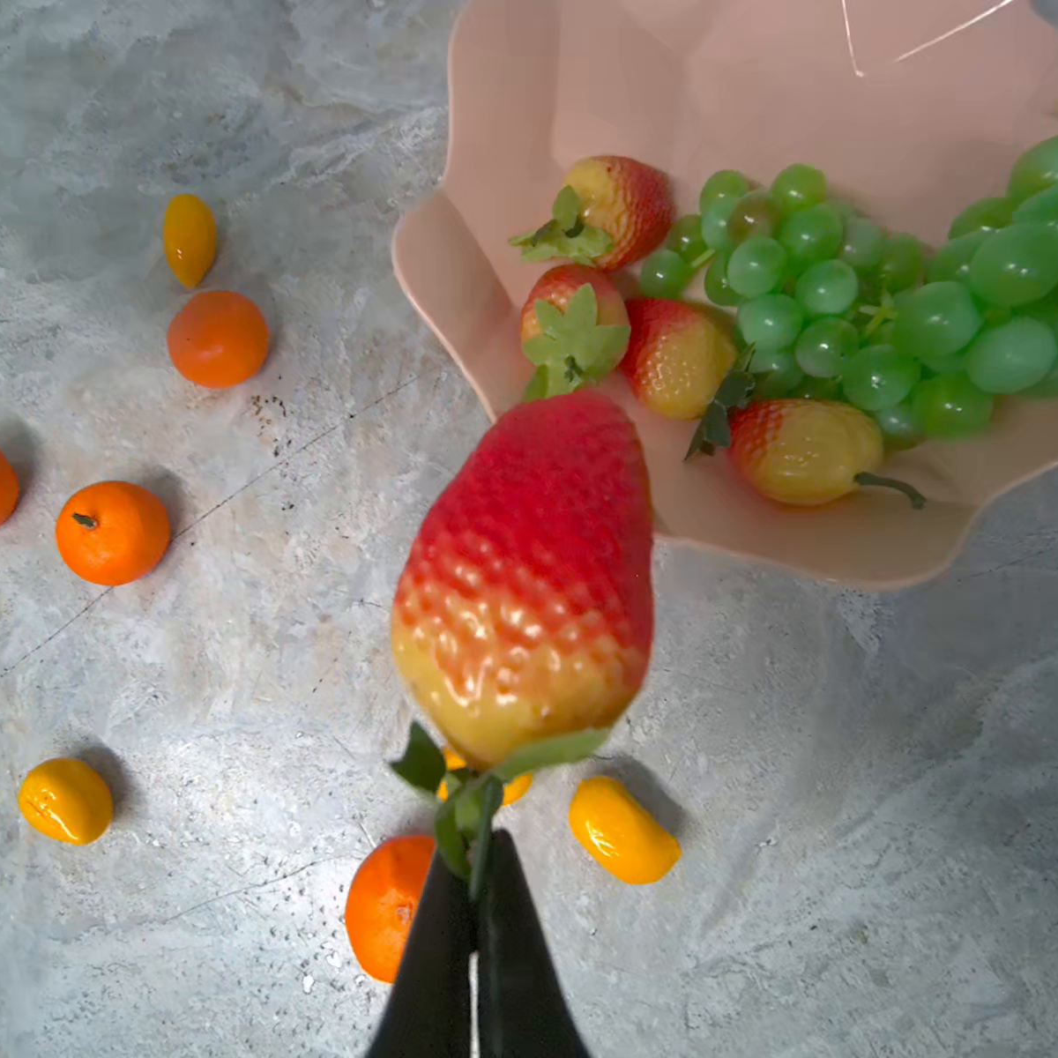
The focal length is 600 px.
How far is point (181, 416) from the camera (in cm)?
28.3
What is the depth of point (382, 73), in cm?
30.9
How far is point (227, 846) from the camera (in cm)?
23.9
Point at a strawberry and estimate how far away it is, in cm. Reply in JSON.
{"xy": [526, 577], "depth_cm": 8.4}
